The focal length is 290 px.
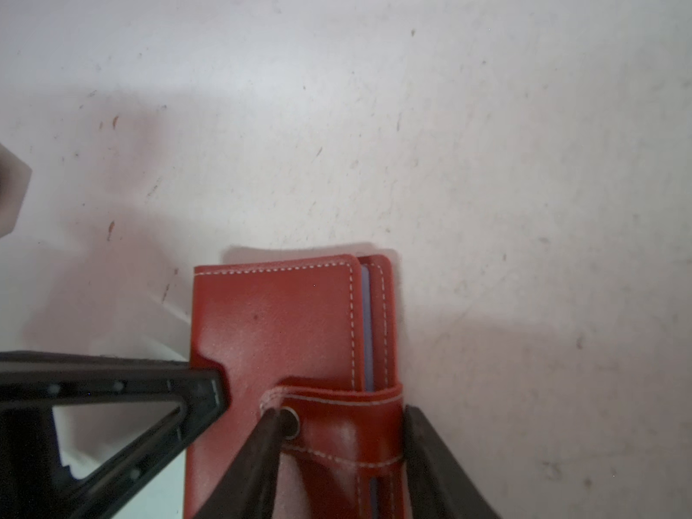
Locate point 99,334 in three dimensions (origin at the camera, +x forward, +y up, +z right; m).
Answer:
(0.148, -0.037, -0.129)

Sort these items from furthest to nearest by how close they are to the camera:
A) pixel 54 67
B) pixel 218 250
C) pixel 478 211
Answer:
pixel 54 67 > pixel 218 250 > pixel 478 211

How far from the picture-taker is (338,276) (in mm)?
98

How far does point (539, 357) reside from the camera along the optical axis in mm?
91

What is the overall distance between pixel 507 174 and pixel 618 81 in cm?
4.1

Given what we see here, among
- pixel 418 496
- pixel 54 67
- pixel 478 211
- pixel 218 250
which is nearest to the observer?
pixel 418 496

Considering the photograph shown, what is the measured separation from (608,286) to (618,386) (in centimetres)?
2.6

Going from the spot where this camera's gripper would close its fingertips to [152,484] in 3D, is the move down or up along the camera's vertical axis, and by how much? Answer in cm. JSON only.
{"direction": "down", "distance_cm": 4.4}

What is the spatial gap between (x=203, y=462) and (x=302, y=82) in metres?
0.151

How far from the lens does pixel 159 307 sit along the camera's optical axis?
138 mm

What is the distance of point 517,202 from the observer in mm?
98

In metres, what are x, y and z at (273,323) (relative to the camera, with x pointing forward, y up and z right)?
(0.104, -0.022, -0.026)

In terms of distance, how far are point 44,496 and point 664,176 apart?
21.4 centimetres

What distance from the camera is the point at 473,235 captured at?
0.101m

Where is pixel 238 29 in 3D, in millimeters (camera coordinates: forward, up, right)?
(147, 111, -56)

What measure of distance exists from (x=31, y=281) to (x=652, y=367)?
0.960ft

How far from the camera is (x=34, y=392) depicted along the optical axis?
0.080 metres

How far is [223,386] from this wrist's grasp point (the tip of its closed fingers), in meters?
0.045

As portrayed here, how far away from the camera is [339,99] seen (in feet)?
0.404

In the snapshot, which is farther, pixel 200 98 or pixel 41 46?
pixel 41 46

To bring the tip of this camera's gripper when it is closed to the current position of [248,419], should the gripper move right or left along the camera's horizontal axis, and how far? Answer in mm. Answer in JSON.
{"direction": "left", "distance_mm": 31}

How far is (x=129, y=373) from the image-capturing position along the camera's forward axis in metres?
0.093

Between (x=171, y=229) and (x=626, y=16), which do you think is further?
(x=171, y=229)

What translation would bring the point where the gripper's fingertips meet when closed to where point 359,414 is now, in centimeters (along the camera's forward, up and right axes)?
(-0.8, 0.7, 0.8)

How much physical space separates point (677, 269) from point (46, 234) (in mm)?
293

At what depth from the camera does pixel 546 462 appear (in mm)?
87
